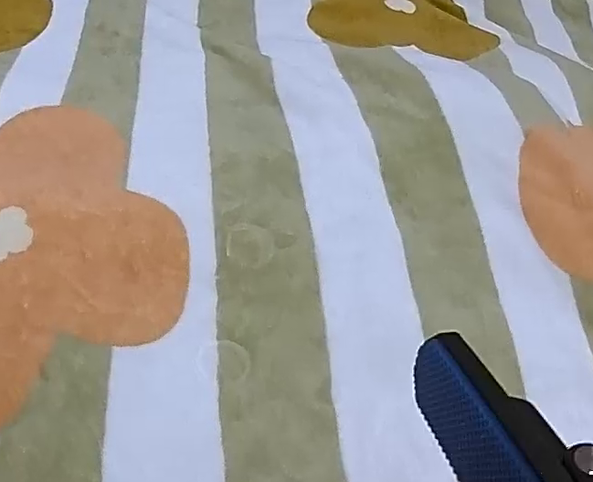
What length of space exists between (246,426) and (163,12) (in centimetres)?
50.8

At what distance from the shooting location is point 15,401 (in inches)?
12.01

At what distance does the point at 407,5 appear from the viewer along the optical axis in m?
0.670

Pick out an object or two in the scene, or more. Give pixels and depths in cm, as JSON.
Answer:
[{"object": "bed", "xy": [267, 195], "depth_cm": 43.1}]

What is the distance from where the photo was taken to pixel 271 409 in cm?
33.6

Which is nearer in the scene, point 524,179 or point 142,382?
point 142,382

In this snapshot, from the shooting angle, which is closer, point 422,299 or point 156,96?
point 422,299

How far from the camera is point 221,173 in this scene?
443 mm

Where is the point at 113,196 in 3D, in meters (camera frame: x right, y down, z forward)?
(-0.139, -0.033, 0.414)

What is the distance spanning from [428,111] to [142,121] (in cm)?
25.6

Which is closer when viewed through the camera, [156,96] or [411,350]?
[411,350]

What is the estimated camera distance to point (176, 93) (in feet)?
1.694

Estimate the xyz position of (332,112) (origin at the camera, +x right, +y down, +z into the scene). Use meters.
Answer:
(0.034, -0.114, 0.497)

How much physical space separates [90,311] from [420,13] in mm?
539

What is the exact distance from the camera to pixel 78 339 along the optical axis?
0.342 m

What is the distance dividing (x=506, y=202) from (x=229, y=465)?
0.294 metres

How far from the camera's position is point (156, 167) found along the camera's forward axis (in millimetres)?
442

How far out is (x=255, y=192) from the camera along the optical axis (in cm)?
43.3
